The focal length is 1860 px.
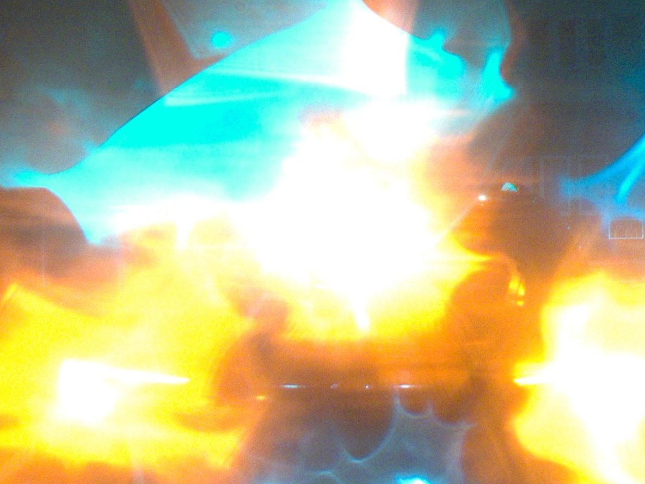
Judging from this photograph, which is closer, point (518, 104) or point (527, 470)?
point (527, 470)

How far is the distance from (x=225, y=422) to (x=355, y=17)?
1792 inches

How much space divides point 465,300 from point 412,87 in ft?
148

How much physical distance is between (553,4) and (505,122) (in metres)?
3.31

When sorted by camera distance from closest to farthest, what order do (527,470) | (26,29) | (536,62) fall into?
(527,470), (536,62), (26,29)

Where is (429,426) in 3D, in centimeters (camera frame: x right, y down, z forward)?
(27, 46, 466)

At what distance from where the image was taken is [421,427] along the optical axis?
467 cm

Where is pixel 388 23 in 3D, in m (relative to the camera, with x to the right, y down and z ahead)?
(1.75, -5.78, 49.67)

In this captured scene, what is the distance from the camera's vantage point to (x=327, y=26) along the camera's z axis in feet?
164

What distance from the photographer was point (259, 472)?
15.5 feet

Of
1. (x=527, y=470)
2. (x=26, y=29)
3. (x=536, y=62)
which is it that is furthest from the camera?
(x=26, y=29)

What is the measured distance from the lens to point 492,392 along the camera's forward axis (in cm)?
473

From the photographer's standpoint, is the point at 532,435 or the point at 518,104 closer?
the point at 532,435

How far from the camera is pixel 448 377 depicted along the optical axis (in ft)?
15.6

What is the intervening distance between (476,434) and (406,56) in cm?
4519

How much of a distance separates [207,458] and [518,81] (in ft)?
146

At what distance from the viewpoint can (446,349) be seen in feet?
15.5

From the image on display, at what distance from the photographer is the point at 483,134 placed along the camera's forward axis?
49.1 meters

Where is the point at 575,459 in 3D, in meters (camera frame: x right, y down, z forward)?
(0.64, 0.55, 4.74)

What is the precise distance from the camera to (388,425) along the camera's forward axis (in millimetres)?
4717

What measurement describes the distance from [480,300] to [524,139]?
146ft

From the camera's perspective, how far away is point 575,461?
4727 millimetres

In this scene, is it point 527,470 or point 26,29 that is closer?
point 527,470
